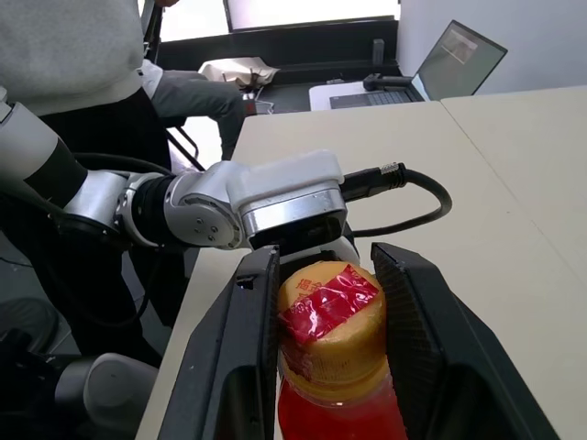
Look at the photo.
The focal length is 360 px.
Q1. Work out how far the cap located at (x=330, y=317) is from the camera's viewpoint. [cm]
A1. 8.3 centimetres

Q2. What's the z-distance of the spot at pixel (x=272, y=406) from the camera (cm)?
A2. 6.7 centimetres

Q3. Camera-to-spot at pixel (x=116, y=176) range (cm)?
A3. 29.4 centimetres

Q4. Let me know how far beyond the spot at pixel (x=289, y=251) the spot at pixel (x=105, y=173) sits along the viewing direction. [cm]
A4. 15.5 centimetres

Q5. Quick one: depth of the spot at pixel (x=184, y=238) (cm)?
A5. 27.7 centimetres

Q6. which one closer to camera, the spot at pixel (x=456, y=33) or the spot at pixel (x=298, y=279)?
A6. the spot at pixel (x=298, y=279)

